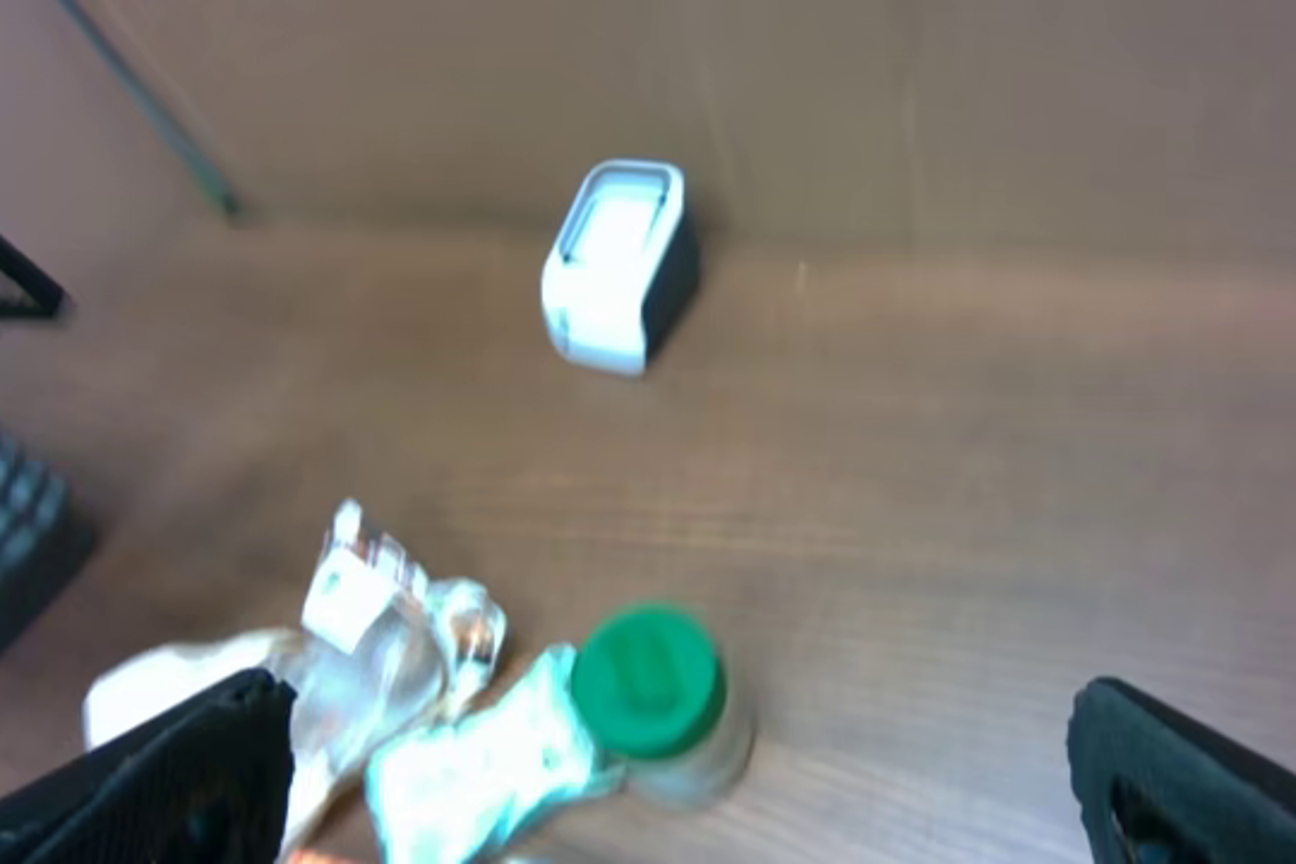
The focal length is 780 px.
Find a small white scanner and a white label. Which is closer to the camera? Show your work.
Small white scanner: at (622, 262), depth ≈ 55.6 cm
White label: at (351, 596), depth ≈ 44.4 cm
Compare the depths: 44.4 < 55.6
Answer: white label
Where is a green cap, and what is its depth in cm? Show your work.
Location: (649, 680)
Edge pixels: (581, 718), (716, 650)
Apparent size = √((716 − 581)² + (718 − 650)²) = 151 px
Actual size ≈ 6.4 cm
Distance from the camera = focal length × actual size / apparent size = 780 × 6.4 / 151 = 33.1 cm
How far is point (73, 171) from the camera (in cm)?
88.0
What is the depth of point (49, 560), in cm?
57.1
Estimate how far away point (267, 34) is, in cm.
69.8
